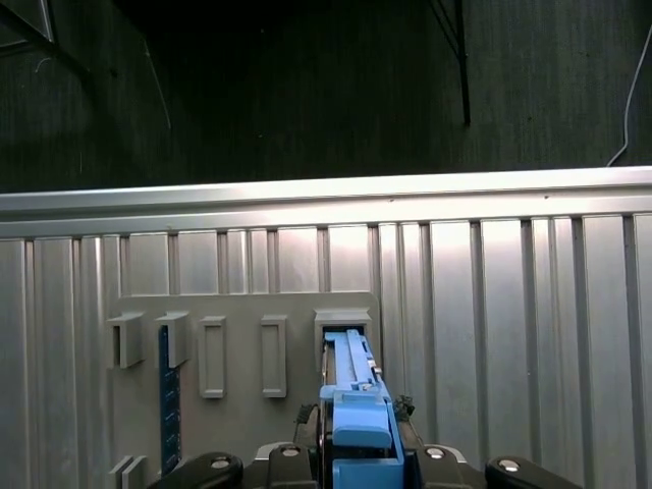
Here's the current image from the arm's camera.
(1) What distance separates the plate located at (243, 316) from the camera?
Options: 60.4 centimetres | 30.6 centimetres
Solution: 30.6 centimetres
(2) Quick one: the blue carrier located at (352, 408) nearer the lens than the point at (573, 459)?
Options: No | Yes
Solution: Yes
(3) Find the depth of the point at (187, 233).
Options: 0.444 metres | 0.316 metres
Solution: 0.316 metres
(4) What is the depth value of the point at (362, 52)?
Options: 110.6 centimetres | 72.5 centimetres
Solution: 110.6 centimetres
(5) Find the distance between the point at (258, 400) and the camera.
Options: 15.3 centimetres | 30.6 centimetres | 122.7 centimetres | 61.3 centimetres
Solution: 30.6 centimetres
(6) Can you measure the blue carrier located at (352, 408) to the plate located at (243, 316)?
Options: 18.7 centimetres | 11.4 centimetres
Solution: 18.7 centimetres
